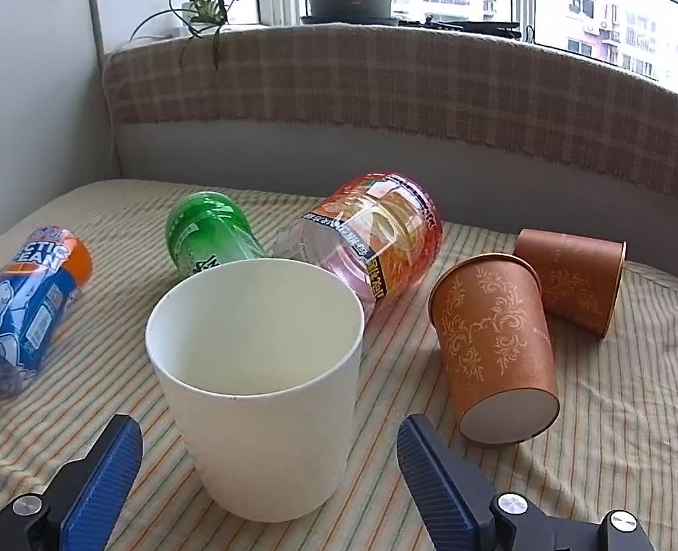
Which has more distance from the camera: the spot at pixel (457, 444) or the spot at pixel (149, 325)? Answer: spot at pixel (457, 444)
Say the depth of the white cup at pixel (258, 381). Report lengths in centimeters. Answer: 18.2
Distance, the spot at pixel (490, 156) to the white cup at pixel (258, 381), in centimeters? Answer: 40.2
